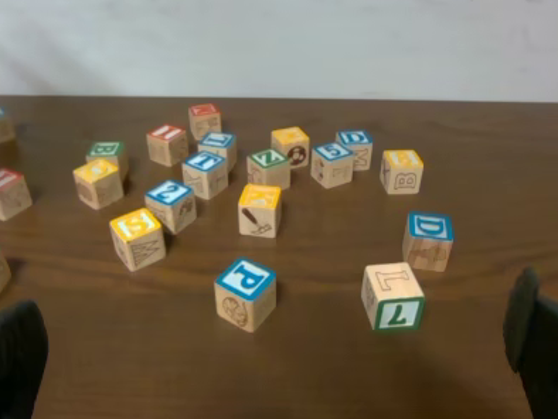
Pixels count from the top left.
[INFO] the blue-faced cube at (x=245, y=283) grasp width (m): 0.042
